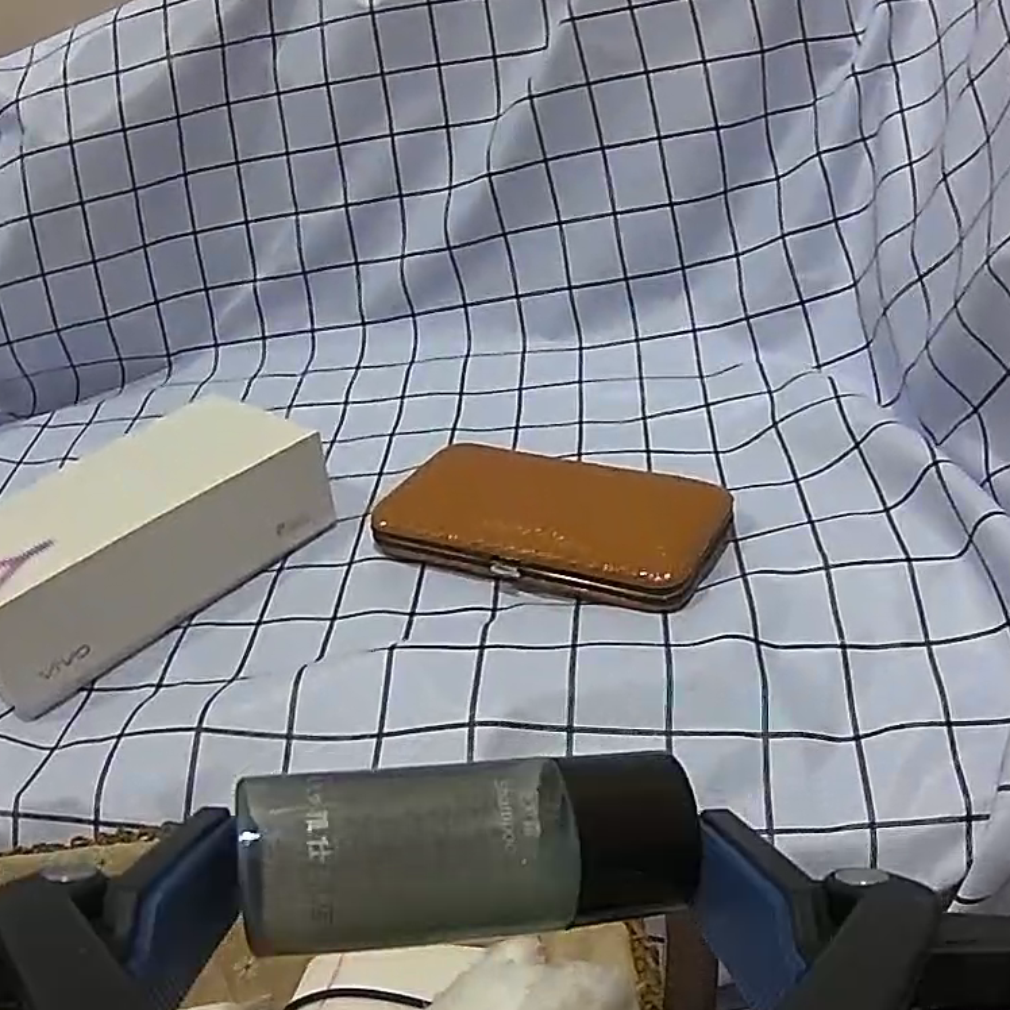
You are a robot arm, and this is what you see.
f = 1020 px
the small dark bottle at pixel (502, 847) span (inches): 2.4
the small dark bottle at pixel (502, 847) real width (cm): 2.3
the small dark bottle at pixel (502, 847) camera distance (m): 0.126
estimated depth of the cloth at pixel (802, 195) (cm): 52.5
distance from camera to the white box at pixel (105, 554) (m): 0.399
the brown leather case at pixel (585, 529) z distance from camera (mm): 424
